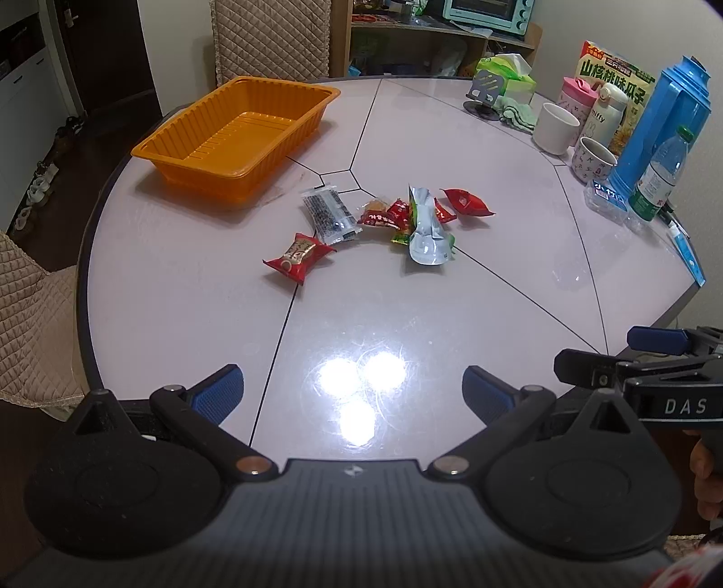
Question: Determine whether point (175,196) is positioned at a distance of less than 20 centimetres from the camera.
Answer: no

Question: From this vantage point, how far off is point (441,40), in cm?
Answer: Around 120.8 centimetres.

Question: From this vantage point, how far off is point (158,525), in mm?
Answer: Its depth is about 38 millimetres.

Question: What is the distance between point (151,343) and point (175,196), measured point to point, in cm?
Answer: Estimated: 22.5 centimetres.

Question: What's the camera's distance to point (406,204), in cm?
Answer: Point (406,204) sits about 39.7 centimetres away.

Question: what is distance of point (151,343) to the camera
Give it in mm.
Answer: That's 300 millimetres.

